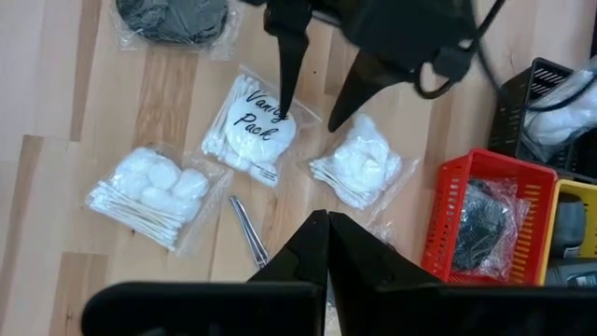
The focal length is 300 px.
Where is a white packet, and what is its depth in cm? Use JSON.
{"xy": [249, 138], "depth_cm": 27.9}
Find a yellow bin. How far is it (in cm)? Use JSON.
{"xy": [581, 189], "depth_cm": 33.6}
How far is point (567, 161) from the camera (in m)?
0.390
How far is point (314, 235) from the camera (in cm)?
8.2
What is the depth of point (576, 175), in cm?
33.4
